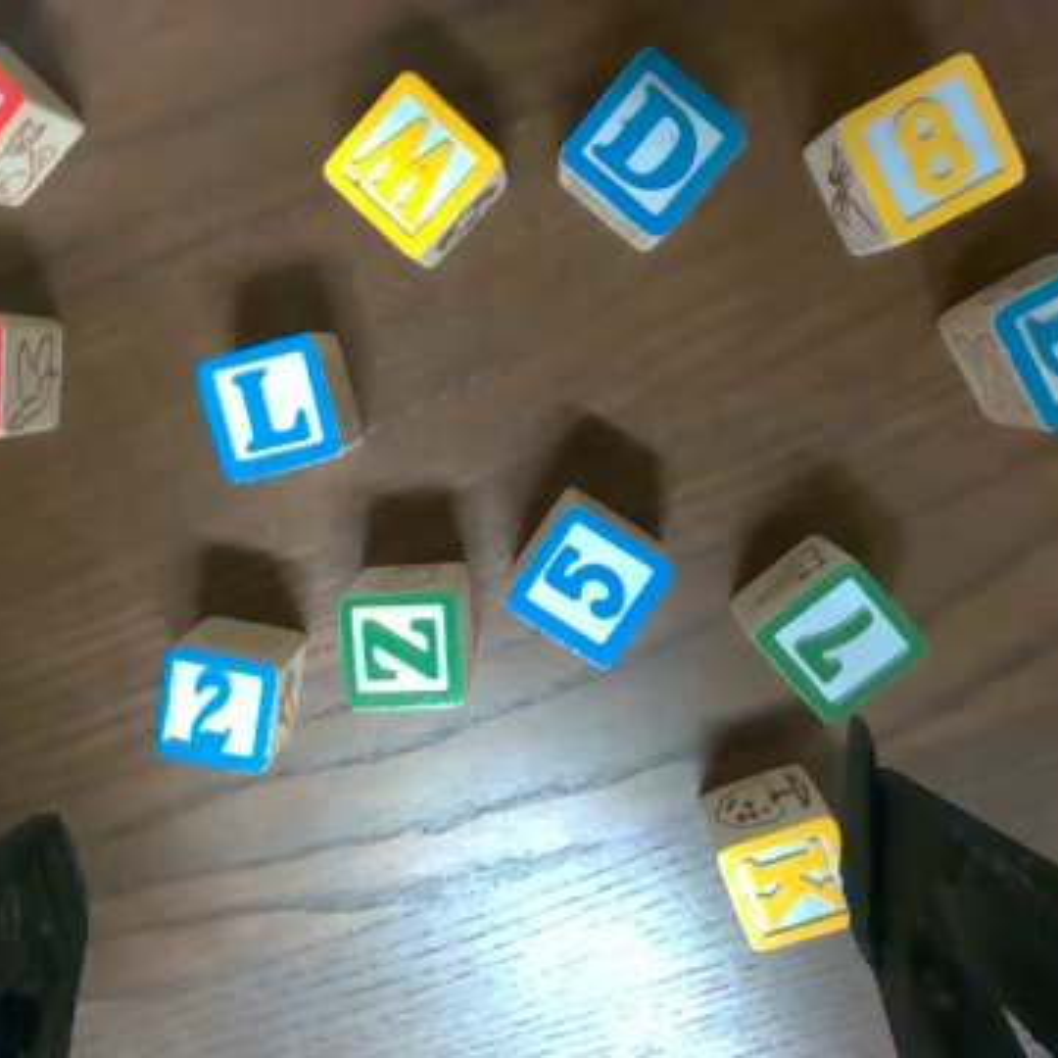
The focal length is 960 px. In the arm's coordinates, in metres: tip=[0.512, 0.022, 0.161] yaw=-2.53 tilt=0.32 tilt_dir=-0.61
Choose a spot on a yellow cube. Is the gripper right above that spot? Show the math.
Yellow cube: pixel (418, 171)
Going straight down, the gripper lands at: (502, 597)
Error right in the picture ~ -0.019 m
Error up in the picture ~ 0.098 m
Picture right, in the arm's axes = (cos(yaw), sin(yaw)) = (cos(-2.53), sin(-2.53)) = (-0.819, -0.574)
Picture up, in the arm's axes = (-sin(yaw), cos(yaw)) = (0.574, -0.819)
Move = error right * picture right + error up * picture up = -0.019 * (-0.819, -0.574) + 0.098 * (0.574, -0.819) = (0.072, -0.069) m
New position = tip + move = (0.512, 0.022) + (0.072, -0.069) = (0.584, -0.047) m
Distance to move = sqrt(0.072**2 + (-0.069)**2) = 0.100 m
Lined up (within 0.02 m)? 0.100 >= 0.02, so no
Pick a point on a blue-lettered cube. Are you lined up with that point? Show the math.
Blue-lettered cube: pixel (595, 574)
Going straight down, the gripper lands at: (502, 597)
Error right in the picture ~ 0.022 m
Error up in the picture ~ 0.007 m
Picture right, in the arm's axes = (cos(yaw), sin(yaw)) = (cos(-2.53), sin(-2.53)) = (-0.819, -0.574)
Picture up, in the arm's axes = (-sin(yaw), cos(yaw)) = (0.574, -0.819)
Move = error right * picture right + error up * picture up = 0.022 * (-0.819, -0.574) + 0.007 * (0.574, -0.819) = (-0.014, -0.018) m
New position = tip + move = (0.512, 0.022) + (-0.014, -0.018) = (0.498, 0.004) m
Distance to move = sqrt((-0.014)**2 + (-0.018)**2) = 0.023 m
Lined up (within 0.02 m)? 0.023 >= 0.02, so no
